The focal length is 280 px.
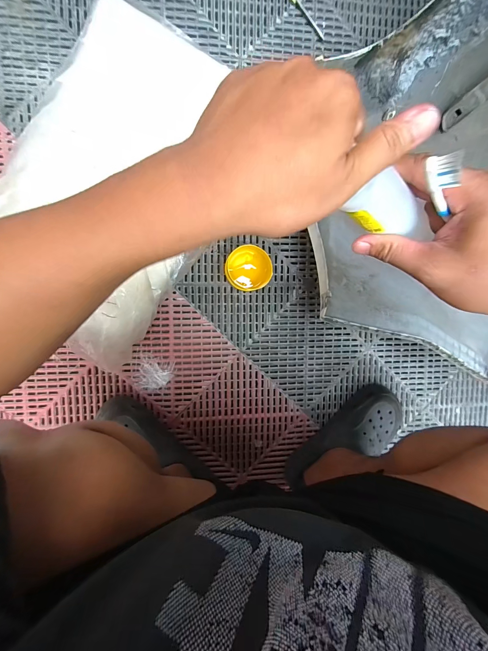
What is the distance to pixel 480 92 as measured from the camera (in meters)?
0.500

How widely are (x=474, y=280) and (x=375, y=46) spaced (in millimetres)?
550

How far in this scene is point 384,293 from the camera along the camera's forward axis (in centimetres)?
52.0

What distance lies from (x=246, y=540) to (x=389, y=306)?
1.428 ft

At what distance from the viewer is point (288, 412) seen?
0.627 metres

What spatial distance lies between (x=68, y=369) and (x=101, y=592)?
0.472m

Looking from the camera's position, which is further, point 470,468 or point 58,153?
point 58,153

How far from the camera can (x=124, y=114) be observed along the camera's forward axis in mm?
450

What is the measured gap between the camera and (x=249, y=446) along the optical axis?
627mm

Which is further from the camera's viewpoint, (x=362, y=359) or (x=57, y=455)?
(x=362, y=359)

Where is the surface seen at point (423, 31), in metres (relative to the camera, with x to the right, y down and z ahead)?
(0.326, -0.535, 0.499)

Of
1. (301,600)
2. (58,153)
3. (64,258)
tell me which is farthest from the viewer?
(58,153)

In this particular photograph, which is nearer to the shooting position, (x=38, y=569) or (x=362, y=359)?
(x=38, y=569)

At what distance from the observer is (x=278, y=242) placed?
574 millimetres

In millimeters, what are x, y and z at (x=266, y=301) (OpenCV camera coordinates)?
(47, -52, 586)

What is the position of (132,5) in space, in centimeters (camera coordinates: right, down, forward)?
(-19.1, -54.9, 45.8)

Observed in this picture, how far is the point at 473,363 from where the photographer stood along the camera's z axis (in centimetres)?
54.8

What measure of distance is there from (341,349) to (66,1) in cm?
83.4

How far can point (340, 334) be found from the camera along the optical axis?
0.622 metres

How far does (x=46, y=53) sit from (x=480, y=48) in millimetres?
779

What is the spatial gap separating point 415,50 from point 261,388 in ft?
2.353

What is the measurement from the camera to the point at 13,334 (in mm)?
155

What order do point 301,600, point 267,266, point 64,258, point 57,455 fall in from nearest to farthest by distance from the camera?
point 64,258
point 301,600
point 57,455
point 267,266
